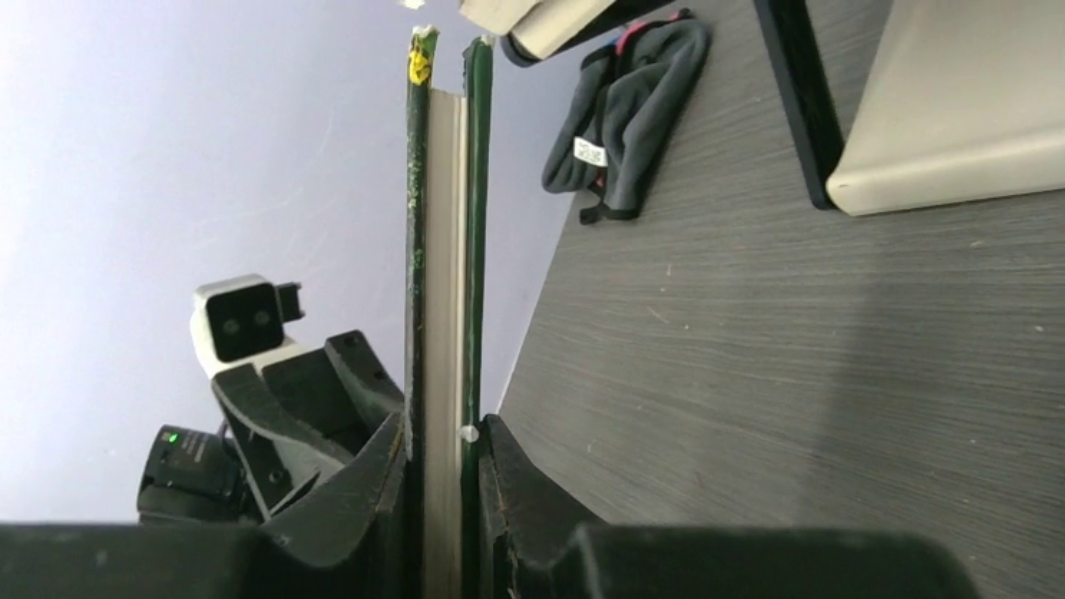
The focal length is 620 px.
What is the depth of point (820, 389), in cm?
34.3
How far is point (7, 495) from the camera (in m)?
0.679
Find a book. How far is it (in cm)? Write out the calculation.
Pixel: (447, 118)
Endpoints: (406, 355), (480, 358)
Span in pixels = √((480 − 406)² + (358 − 355)²) = 74 px
Physical span ≈ 1.4 cm
Depth = focal length × physical span / span in pixels = 620 × 1.4 / 74 = 11.7 cm
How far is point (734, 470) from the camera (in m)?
0.381
